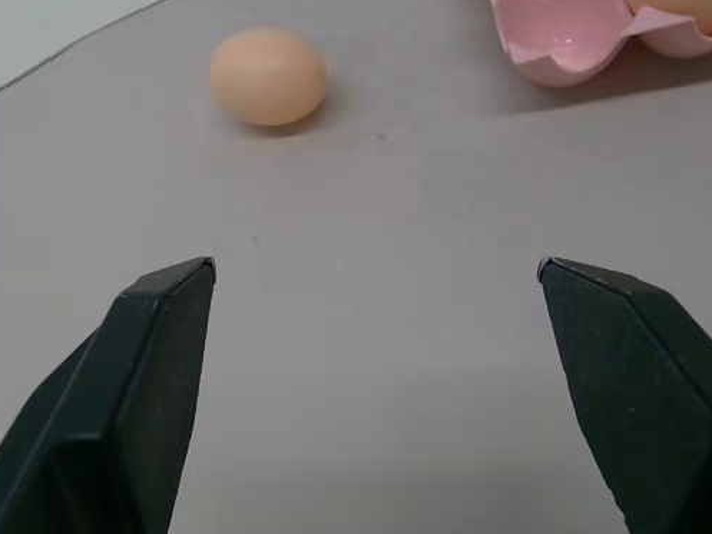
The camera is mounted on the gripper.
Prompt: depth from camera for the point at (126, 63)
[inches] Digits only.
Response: 11.1

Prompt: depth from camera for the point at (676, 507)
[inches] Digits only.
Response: 2.7

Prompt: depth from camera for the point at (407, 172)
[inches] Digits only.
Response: 8.4

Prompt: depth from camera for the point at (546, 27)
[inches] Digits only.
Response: 8.6

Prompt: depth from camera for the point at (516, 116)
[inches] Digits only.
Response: 8.6

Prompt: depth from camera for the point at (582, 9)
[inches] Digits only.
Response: 8.5

